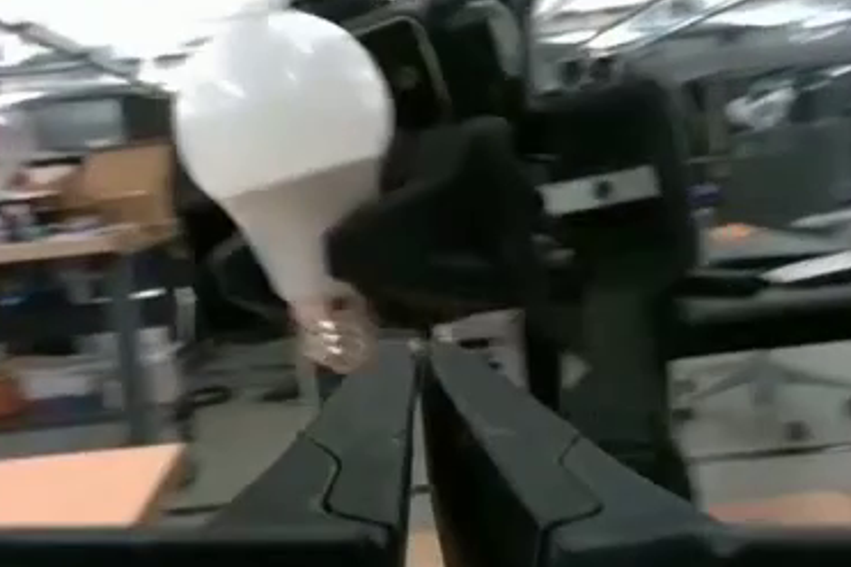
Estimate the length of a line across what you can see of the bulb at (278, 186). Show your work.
Actual size: about 4.5 cm
Endpoints: (194, 179), (370, 195)
Size in the image = sqrt((370 - 194)^2 + (195 - 179)^2) = 177 px
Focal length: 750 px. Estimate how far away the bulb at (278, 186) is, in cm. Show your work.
Distance = focal length * actual size / size in the image = 750 * 4.5 / 177 = 19.1 cm
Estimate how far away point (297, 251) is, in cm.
19.2
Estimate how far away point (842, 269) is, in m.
0.950
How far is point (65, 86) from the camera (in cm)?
449.9
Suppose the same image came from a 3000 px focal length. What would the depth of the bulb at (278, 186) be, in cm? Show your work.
Distance = focal length * actual size / size in the image = 3000 * 4.5 / 177 = 76.3 cm
